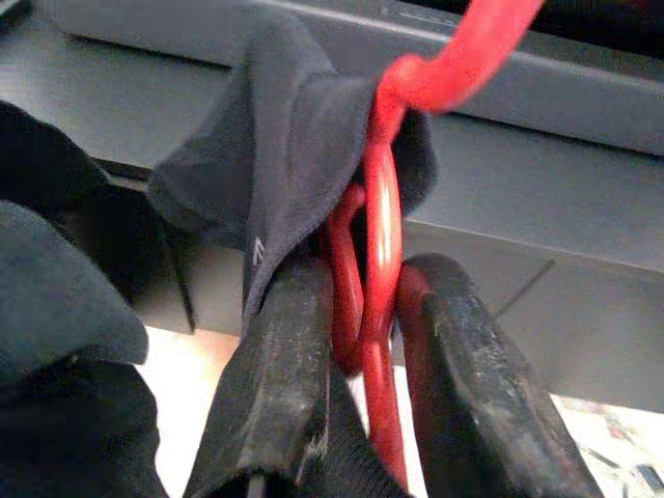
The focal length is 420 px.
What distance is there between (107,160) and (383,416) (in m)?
0.346

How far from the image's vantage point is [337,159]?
0.085 metres

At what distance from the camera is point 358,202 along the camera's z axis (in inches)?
3.73

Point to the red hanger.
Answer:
(383, 238)

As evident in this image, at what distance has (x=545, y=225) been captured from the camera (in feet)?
1.208

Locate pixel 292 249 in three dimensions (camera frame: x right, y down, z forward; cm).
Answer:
(-0.9, 0.0, 8.8)

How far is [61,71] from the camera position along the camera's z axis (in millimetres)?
404

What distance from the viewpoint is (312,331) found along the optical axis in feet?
0.212

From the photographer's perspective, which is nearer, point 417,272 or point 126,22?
point 417,272

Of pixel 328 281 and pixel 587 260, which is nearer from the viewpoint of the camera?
pixel 328 281

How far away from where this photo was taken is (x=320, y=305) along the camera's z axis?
72mm

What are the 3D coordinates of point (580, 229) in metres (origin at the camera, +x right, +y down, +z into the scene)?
(0.218, -0.017, 0.371)

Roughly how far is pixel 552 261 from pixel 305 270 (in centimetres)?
34.8

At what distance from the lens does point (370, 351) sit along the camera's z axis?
0.093 meters

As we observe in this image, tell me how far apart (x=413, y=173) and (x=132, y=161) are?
1.036ft

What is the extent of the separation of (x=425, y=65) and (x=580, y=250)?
0.354 meters

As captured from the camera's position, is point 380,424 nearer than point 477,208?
Yes

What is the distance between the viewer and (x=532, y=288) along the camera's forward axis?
1.345 feet
